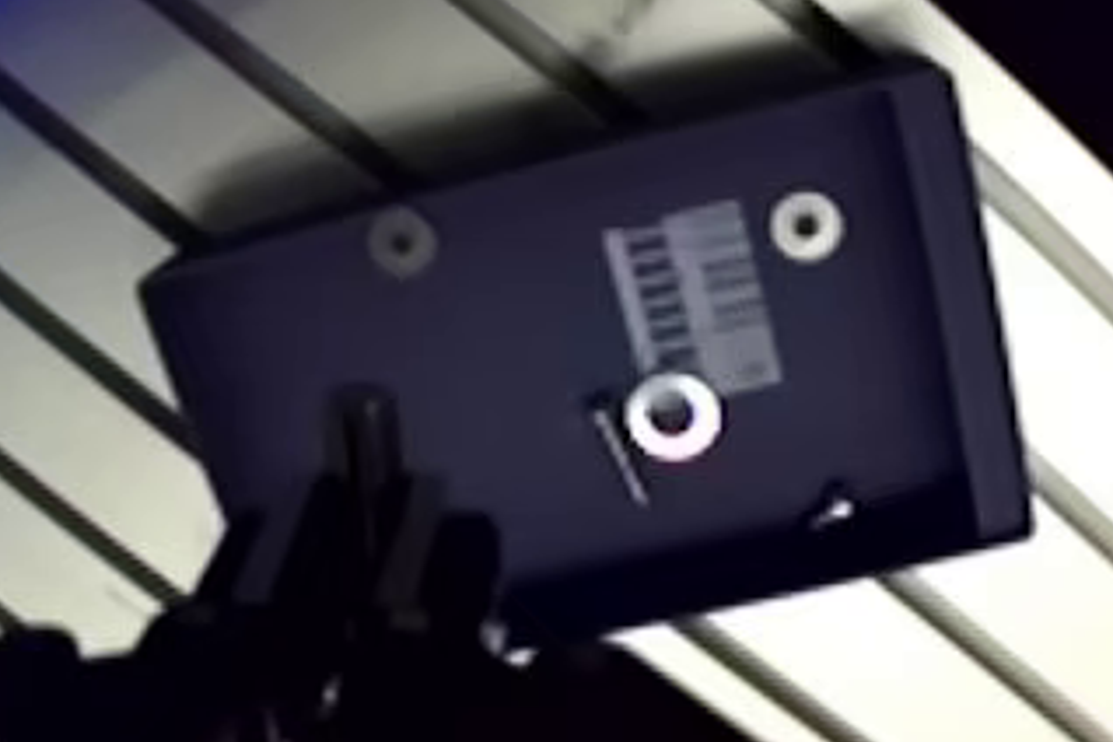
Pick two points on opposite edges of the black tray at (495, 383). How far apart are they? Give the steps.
Actual span ≈ 21.1 cm
Opposite edges: (219, 498), (991, 294)
Span in pixels = √((991 − 219)² + (498 − 294)²) = 798 px
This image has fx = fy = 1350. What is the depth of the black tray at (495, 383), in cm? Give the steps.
Depth = focal length × actual span / span in pixels = 1350 × 21.1 / 798 = 35.7 cm
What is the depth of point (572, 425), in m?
0.362
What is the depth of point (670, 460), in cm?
36.3
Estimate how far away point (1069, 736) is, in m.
0.398
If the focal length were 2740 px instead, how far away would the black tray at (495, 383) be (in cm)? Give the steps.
Depth = focal length × actual span / span in pixels = 2740 × 21.1 / 798 = 72.4 cm
